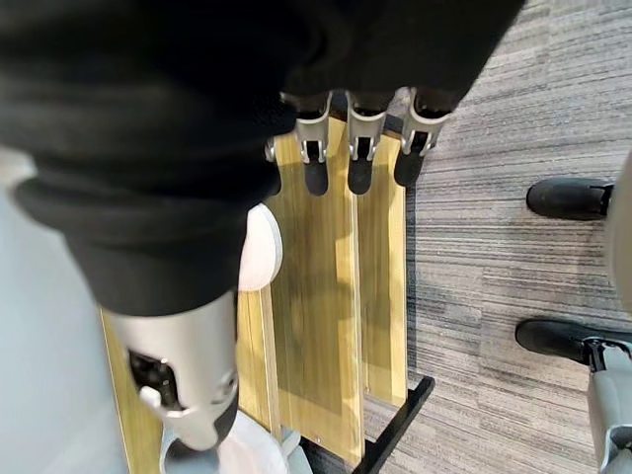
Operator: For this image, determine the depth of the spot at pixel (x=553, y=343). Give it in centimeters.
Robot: ~51 cm
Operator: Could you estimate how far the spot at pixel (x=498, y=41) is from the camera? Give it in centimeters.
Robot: ~6 cm
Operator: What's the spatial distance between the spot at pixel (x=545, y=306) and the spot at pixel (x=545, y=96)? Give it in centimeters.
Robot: ~36 cm
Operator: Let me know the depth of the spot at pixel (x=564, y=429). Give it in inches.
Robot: ~22 in
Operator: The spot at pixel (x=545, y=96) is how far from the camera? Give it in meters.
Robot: ~0.51 m
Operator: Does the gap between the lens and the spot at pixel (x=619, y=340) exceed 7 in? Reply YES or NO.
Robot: YES
